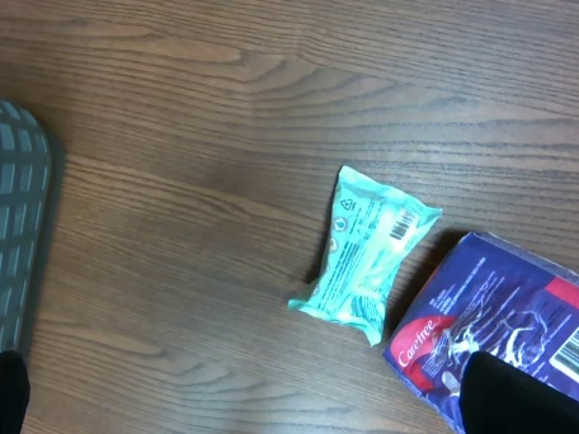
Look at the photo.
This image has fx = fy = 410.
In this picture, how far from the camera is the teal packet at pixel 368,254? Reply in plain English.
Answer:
I'd say 32.9 cm.
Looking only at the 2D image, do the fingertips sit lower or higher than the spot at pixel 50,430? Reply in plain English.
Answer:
The fingertips are higher in the 2D image.
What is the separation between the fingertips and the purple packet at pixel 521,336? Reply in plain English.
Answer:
roughly 23.4 cm
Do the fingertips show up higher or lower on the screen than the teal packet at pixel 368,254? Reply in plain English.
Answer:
In the image, the fingertips appear lower than the teal packet at pixel 368,254.
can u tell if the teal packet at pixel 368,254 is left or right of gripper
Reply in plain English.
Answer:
It's right for the teal packet at pixel 368,254.
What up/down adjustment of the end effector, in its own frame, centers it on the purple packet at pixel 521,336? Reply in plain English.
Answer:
Shift 9.6 cm down.
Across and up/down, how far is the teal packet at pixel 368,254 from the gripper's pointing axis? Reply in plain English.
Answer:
It's 10.5 cm right and 9.0 cm down in the gripper's frame.
